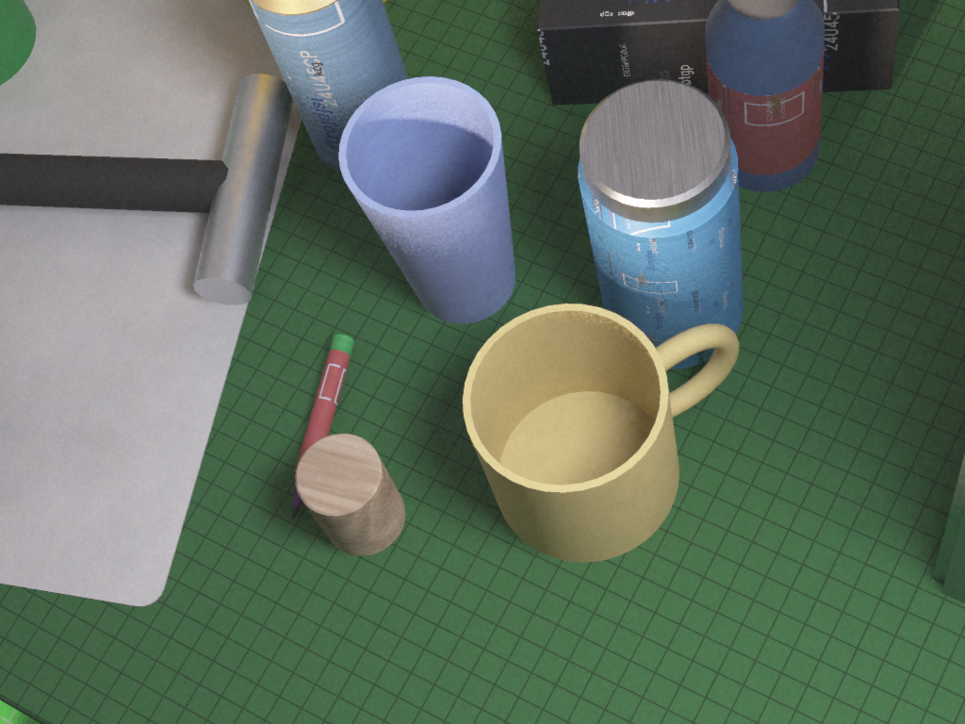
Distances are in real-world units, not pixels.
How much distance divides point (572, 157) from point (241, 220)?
156 millimetres

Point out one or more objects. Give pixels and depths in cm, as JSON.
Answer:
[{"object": "jar", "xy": [663, 209], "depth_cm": 61.6}, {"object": "hammer", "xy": [181, 187], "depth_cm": 79.0}]

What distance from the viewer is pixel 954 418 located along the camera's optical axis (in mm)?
709

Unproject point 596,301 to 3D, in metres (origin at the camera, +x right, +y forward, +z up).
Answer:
(0.051, 0.758, 0.027)

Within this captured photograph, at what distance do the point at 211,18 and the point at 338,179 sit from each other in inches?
4.84

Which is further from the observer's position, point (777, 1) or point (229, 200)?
point (229, 200)

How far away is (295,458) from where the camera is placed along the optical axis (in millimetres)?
748

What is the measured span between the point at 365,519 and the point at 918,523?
0.225 meters

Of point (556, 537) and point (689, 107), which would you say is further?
point (556, 537)

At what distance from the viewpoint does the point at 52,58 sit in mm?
865

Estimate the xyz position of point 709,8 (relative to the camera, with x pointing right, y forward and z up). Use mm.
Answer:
(99, 743, 155)

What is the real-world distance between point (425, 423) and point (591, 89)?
178 mm

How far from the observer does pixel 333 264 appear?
0.788 metres

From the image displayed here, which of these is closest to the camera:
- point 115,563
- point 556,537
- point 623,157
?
point 623,157

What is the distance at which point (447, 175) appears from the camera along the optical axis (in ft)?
2.426

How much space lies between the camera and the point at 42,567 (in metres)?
0.743

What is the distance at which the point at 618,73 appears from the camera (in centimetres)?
78.0

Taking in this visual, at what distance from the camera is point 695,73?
2.548 ft
